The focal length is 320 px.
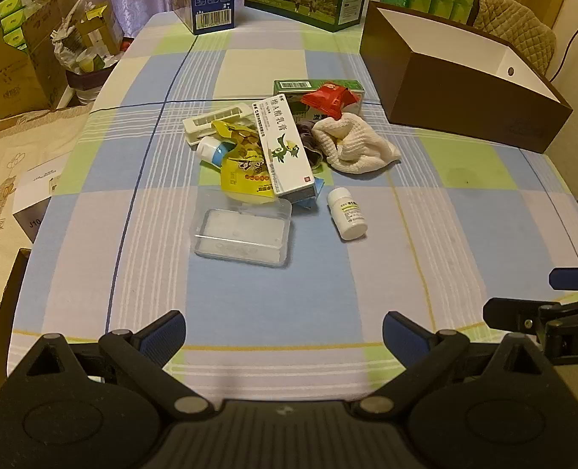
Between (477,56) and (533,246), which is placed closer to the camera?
(533,246)

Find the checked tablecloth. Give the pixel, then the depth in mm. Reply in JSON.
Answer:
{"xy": [250, 300], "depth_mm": 266}

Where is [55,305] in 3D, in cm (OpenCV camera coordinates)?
(-22.5, 6.7, 24.0)

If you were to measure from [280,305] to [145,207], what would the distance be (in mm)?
177

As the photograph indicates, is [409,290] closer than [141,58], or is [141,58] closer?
[409,290]

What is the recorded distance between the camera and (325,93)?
13.03 inches

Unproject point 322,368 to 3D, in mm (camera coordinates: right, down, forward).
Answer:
(27, 107, 238)

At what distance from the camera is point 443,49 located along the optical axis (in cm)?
52.6

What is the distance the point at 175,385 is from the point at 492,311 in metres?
0.175

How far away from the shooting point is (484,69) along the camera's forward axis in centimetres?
55.3

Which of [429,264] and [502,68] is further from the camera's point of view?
[502,68]

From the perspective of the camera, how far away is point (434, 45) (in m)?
0.524

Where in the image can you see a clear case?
(244, 234)

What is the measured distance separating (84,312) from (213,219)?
0.512 ft

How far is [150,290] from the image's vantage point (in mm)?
261

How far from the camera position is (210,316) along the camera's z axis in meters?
0.255

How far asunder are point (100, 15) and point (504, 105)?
1195 millimetres

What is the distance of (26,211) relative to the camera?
1.279 feet

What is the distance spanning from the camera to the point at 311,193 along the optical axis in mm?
299
